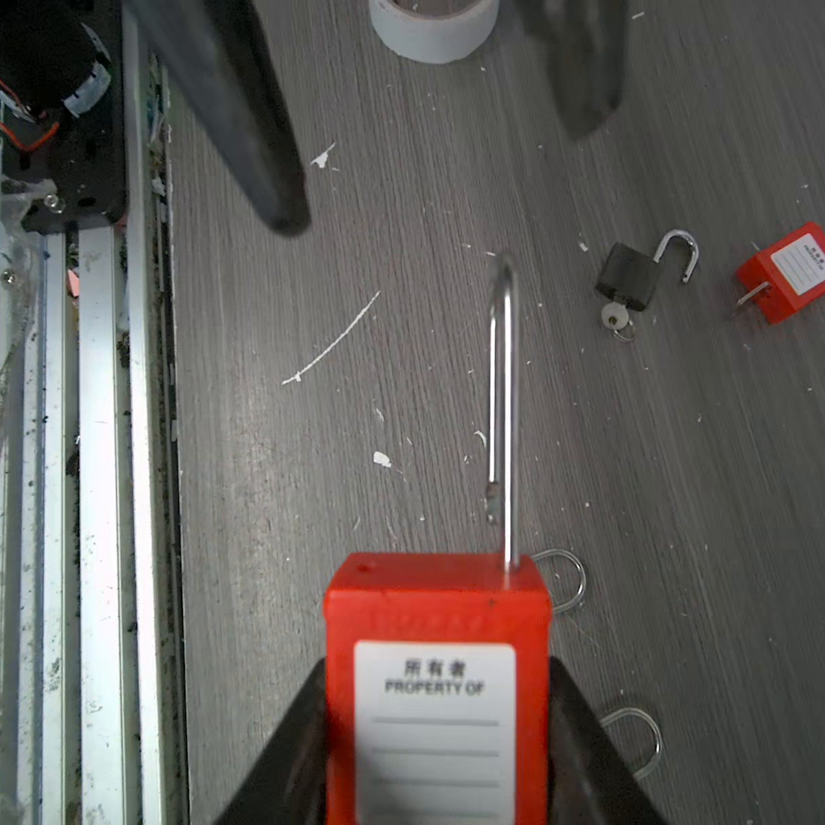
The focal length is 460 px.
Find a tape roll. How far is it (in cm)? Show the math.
Position in the image: (423, 38)
Edge pixels: (376, 31), (490, 31)
Apparent size = 490 − 376 = 114 px
Physical size ≈ 7.8 cm
Distance from the camera = focal length × physical size ÷ apparent size = 460 × 7.8 ÷ 114 = 31.5 cm
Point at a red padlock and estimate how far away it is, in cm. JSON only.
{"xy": [790, 273], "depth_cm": 26.9}
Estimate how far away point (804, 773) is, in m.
0.237
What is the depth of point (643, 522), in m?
0.261
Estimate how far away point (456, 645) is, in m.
0.078
